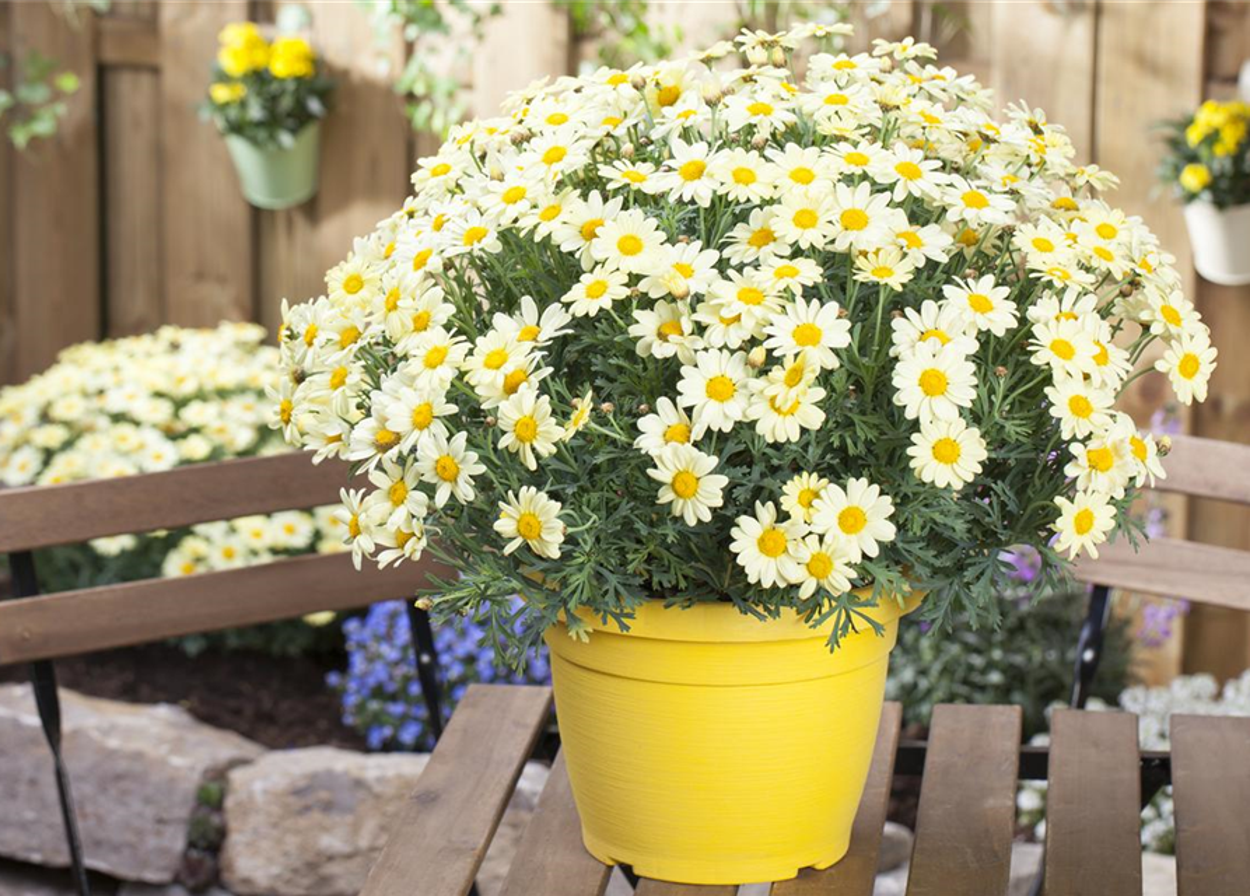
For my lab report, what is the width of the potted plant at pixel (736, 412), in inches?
Approximately 20.0 in.
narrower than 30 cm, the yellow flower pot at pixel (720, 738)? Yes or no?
Yes
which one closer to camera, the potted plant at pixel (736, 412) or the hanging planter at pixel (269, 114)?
That would be the potted plant.
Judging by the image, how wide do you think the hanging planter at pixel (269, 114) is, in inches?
I'd put it at 5.8 in.
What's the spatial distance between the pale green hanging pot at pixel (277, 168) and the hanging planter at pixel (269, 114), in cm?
8.2 cm
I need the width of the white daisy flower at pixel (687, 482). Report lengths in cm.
Looks like 4.9 cm.
